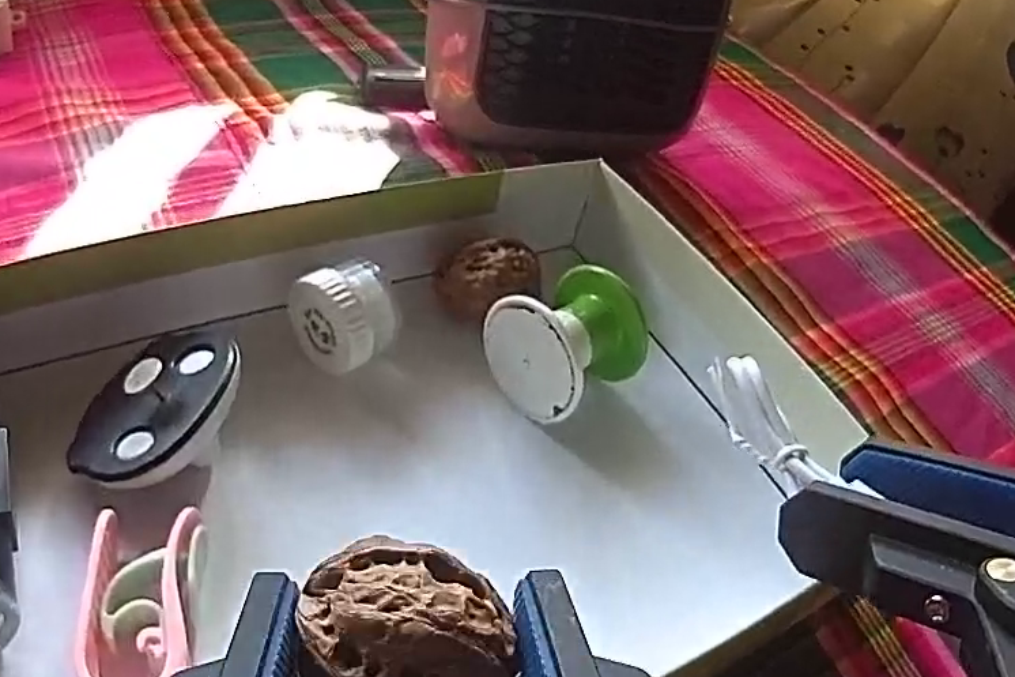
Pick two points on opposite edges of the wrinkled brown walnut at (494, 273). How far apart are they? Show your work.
Physical size ≈ 3.1 cm
Edges: (440, 299), (538, 252)
Size in pixels = sqrt((538 - 440)^2 + (299 - 252)^2) = 109 px
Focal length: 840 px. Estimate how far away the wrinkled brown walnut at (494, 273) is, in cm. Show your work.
Distance from the camera = focal length * physical size / size in pixels = 840 * 3.1 / 109 = 23.9 cm
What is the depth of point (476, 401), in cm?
22.4
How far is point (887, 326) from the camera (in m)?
0.28
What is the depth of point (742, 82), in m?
0.43
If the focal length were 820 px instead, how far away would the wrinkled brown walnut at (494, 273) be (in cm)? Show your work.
Distance from the camera = focal length * physical size / size in pixels = 820 * 3.1 / 109 = 23.3 cm
